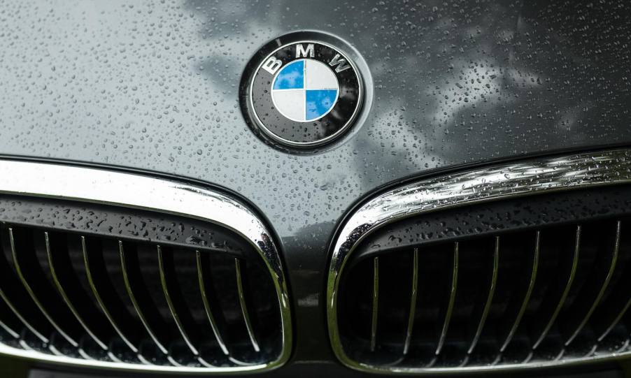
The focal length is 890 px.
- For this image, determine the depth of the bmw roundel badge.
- About 0.628 m from the camera.
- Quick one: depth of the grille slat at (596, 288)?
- Its depth is about 0.642 m.
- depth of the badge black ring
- The depth is 0.622 m.
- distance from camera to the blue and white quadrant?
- 0.628 m.
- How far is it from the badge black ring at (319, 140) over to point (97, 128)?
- Roughly 0.159 m.
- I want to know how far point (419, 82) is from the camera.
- It's about 0.624 m away.
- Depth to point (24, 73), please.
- Somewhere near 0.647 m.
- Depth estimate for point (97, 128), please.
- Estimated at 0.633 m.
